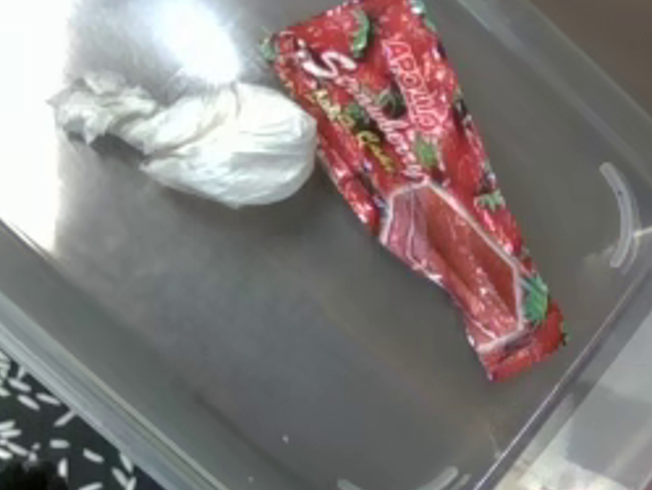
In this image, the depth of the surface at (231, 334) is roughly 282 mm.
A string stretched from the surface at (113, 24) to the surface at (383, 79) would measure 90 mm.
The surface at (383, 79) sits 286 mm from the camera.
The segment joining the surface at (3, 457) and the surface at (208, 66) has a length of 134 mm.
